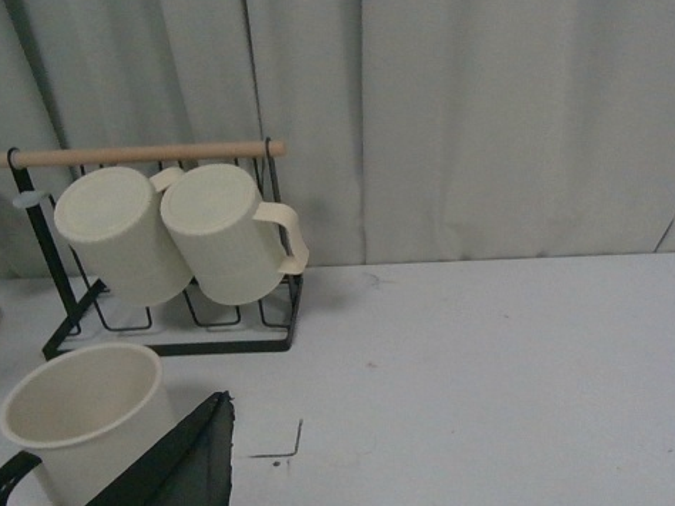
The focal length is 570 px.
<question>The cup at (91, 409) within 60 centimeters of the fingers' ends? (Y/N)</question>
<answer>Y.</answer>
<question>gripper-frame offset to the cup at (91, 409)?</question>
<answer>Left: 22.7 centimeters, down: 22.2 centimeters and forward: 22.3 centimeters.</answer>
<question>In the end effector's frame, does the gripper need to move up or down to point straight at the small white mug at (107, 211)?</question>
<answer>Down.</answer>
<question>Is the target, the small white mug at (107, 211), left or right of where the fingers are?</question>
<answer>Left.</answer>
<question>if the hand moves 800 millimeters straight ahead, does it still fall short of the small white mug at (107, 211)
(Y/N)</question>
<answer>N.</answer>
